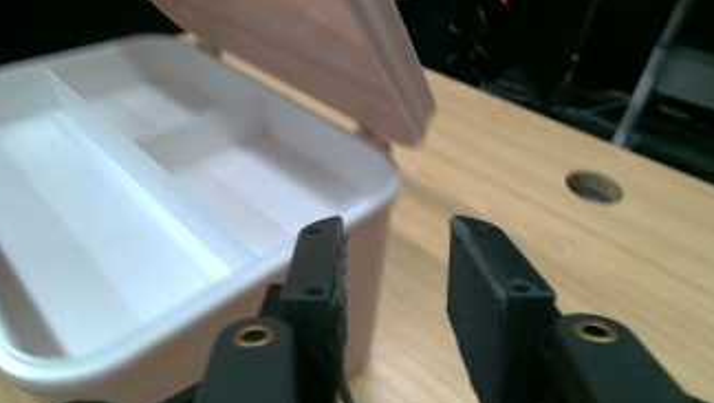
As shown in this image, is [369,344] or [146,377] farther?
[369,344]

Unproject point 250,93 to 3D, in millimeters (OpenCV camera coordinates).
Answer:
(-60, -60, 270)

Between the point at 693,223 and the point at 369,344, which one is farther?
the point at 693,223

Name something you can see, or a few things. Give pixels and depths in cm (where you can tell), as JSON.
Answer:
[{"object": "white box", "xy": [115, 247], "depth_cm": 19.7}, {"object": "lid", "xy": [298, 25]}]

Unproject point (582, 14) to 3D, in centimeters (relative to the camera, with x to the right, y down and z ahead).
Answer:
(86.9, -72.0, 186.4)

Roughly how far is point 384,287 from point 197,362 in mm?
187

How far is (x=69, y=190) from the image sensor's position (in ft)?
0.74

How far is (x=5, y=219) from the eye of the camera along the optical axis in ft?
0.68

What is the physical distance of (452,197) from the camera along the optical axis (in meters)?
0.41

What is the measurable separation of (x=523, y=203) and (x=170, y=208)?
0.976 feet

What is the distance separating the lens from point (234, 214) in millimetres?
216

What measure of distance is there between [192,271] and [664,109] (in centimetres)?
215.9

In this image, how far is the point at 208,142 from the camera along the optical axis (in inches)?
9.74

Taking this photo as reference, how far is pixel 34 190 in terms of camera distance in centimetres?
22.5

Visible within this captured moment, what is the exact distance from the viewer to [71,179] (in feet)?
0.76

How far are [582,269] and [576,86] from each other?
76.01 inches

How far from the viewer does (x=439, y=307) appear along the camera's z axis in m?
0.32
